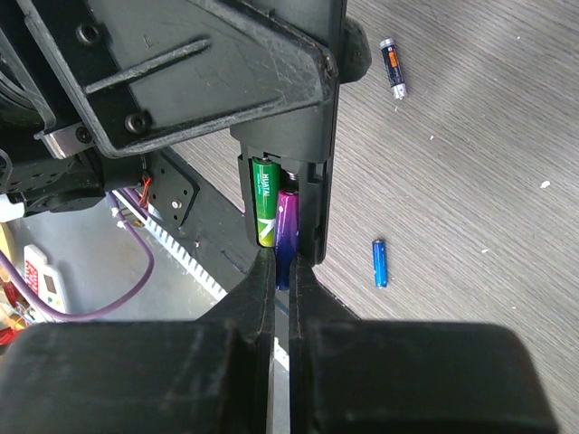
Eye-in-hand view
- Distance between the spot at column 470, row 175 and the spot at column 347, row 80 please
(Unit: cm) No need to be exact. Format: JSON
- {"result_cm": 19}
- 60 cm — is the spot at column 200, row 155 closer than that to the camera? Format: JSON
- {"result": true}
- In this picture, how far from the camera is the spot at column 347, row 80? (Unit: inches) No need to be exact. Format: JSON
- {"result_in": 4}
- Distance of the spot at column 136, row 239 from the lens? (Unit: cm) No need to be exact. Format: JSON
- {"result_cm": 47}
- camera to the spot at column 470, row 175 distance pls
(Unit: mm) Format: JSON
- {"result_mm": 256}
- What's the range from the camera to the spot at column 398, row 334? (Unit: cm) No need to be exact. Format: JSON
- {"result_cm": 3}
